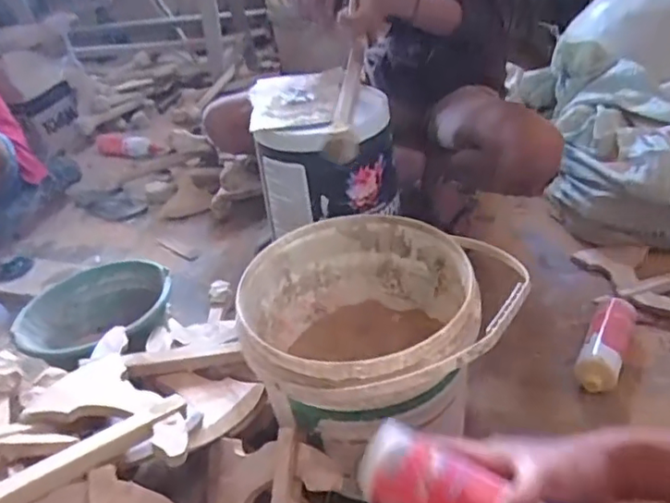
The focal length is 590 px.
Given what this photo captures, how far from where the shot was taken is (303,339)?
3.017 ft

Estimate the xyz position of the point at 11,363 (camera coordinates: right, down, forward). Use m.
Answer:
(-0.409, 0.142, 0.759)

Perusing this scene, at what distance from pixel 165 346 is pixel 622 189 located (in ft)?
3.05

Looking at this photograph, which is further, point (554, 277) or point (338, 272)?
point (554, 277)

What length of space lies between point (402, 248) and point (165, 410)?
15.03 inches

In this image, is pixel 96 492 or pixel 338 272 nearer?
pixel 96 492

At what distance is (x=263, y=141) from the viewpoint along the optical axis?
42.93 inches

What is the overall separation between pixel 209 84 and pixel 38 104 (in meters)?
0.59

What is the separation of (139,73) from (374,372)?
2008 mm

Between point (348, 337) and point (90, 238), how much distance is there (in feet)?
3.09

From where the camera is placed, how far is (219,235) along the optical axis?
1.46m

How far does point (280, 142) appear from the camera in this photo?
41.80 inches

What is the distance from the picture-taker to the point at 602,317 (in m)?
1.00

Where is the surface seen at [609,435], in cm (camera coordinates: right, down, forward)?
(23.0, 15.4, 48.9)

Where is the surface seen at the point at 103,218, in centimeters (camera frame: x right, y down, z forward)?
(-62.9, -8.9, 162.9)

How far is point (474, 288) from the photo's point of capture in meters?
0.71

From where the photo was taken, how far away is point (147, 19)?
2.67 meters

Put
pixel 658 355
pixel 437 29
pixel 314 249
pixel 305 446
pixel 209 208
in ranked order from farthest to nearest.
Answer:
pixel 209 208, pixel 437 29, pixel 658 355, pixel 314 249, pixel 305 446

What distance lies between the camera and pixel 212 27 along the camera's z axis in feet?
6.80

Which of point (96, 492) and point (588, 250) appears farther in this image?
point (588, 250)

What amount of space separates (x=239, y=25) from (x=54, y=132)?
0.93 meters

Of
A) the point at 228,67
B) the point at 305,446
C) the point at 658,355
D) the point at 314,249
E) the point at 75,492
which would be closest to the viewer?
the point at 75,492

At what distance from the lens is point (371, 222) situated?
0.85 meters
